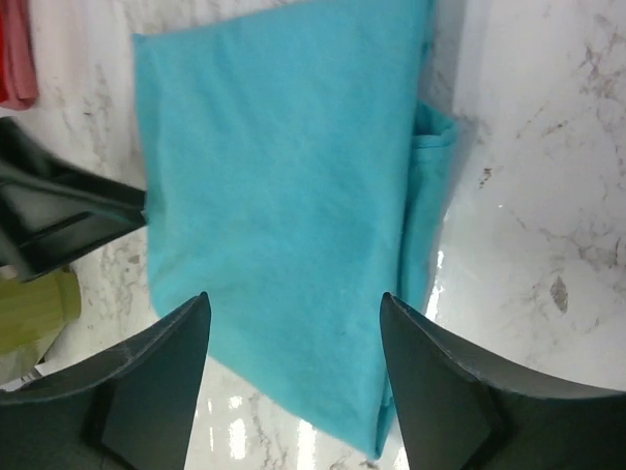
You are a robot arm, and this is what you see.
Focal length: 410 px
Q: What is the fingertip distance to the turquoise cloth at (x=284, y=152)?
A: 0.101 meters
